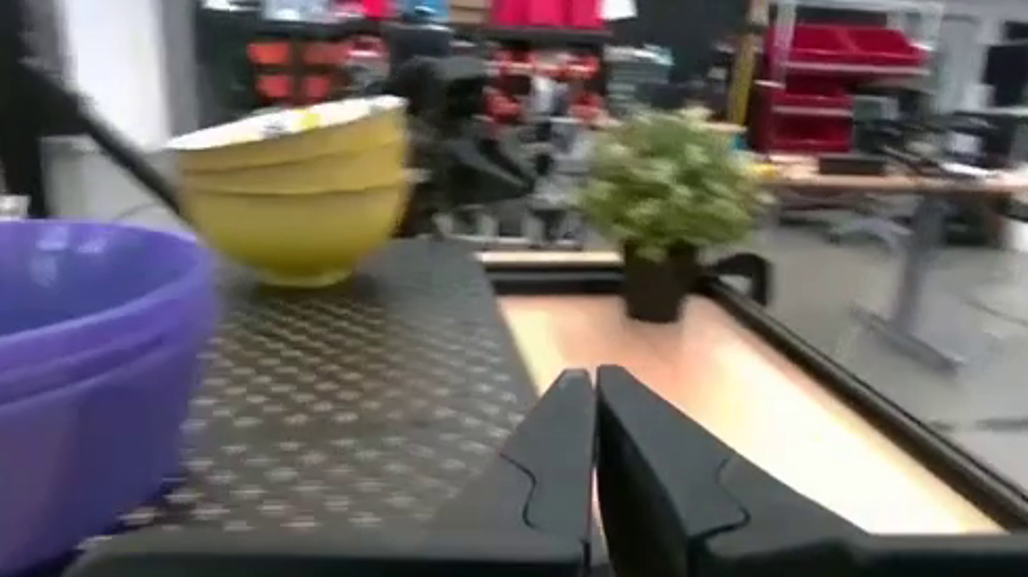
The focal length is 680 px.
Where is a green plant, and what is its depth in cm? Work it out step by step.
Pixel: (673, 190)
Edge pixels: (590, 164), (754, 211)
Size in pixels = sqrt((754 - 590)**2 + (211 - 164)**2) = 171 px
True size ~ 16.1 cm
Depth = focal length * true size / size in pixels = 680 * 16.1 / 171 = 64.0 cm
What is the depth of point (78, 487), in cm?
14.5
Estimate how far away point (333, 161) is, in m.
0.315
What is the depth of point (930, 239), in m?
2.715
